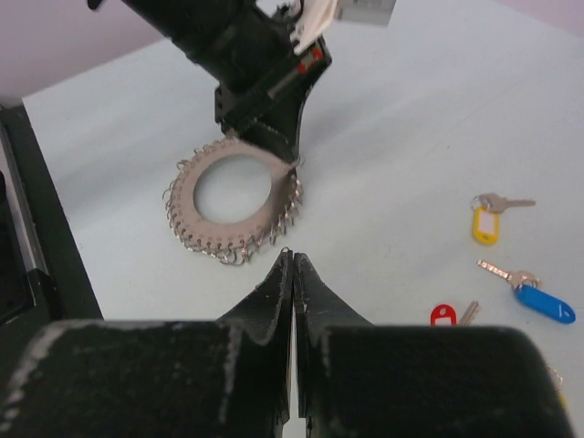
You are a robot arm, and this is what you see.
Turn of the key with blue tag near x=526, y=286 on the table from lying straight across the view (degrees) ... 54°
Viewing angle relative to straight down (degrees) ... 34°
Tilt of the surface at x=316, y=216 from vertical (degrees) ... 90°
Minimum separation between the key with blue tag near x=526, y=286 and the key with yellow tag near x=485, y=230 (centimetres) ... 2.1cm
